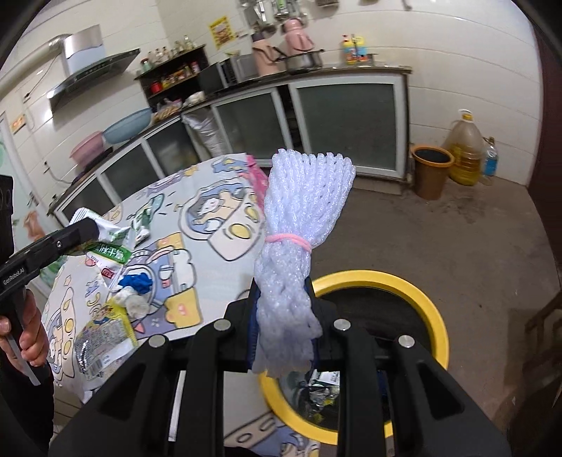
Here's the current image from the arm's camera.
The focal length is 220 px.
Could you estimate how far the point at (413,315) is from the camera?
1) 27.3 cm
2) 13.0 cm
1
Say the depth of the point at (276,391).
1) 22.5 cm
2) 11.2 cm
1
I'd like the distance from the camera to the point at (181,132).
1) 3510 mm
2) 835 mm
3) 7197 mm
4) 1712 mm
4
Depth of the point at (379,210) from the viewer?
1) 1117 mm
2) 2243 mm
1
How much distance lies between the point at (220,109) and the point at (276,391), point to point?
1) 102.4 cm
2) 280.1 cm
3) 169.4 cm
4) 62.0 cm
3
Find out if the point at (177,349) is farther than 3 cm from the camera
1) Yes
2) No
1
